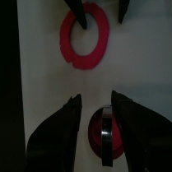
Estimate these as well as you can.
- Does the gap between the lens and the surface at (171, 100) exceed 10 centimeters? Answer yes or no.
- yes
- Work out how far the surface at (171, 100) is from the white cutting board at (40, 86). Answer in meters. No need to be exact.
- about 0.20 meters
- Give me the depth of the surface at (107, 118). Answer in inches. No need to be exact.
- about 6 inches
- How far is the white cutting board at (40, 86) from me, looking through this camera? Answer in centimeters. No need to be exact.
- about 22 centimeters
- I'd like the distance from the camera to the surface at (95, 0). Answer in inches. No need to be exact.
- about 8 inches
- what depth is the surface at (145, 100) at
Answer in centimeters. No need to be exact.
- about 19 centimeters
